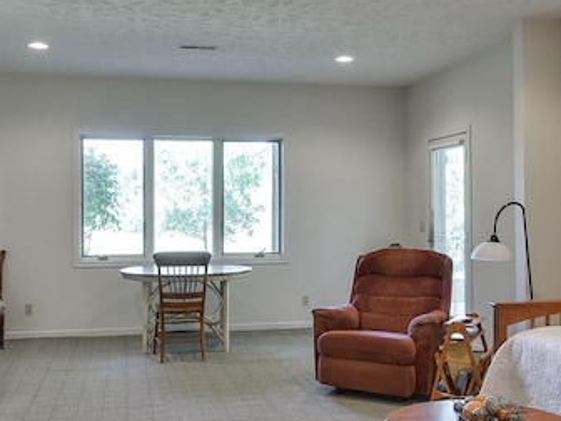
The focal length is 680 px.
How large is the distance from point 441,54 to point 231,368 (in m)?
3.25

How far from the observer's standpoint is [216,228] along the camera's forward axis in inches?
286

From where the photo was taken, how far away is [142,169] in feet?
23.3

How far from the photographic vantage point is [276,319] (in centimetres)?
732

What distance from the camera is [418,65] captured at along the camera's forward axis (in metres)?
6.46

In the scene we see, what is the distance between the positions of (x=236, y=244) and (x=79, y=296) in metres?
1.70

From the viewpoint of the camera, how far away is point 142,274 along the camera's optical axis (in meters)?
5.93

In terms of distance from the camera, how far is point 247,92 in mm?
7293

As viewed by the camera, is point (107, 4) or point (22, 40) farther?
point (22, 40)

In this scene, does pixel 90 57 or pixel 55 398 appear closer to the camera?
pixel 55 398

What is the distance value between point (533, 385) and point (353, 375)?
4.80ft

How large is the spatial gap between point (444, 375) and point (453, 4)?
2425 mm

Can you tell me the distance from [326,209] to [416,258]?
2.51 meters

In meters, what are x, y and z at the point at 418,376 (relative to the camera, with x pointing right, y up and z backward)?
(0.90, -1.09, -4.39)

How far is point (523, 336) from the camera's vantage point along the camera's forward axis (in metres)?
3.46

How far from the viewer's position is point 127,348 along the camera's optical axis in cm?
624

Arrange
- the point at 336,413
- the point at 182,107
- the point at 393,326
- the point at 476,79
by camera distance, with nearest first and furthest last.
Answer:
the point at 336,413
the point at 393,326
the point at 476,79
the point at 182,107

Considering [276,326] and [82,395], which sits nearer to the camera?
[82,395]

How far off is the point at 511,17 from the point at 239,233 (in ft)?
12.0

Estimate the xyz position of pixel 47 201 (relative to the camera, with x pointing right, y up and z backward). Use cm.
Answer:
(-233, 9, -681)

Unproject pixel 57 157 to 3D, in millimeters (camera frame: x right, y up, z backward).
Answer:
(-2230, 524, -6834)

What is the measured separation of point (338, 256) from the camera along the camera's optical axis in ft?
24.6

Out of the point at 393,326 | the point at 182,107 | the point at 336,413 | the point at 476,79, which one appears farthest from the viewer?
the point at 182,107
